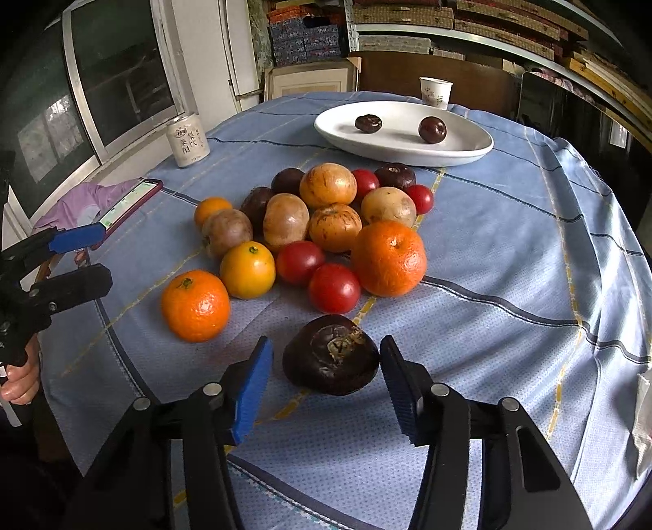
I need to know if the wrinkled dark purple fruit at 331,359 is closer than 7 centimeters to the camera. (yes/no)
no
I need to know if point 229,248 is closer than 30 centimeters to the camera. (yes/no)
yes
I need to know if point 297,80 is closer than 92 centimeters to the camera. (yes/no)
no
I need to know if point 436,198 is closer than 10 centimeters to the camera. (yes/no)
no
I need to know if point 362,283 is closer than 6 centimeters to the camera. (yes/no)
no
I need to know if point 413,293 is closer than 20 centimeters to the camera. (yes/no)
yes
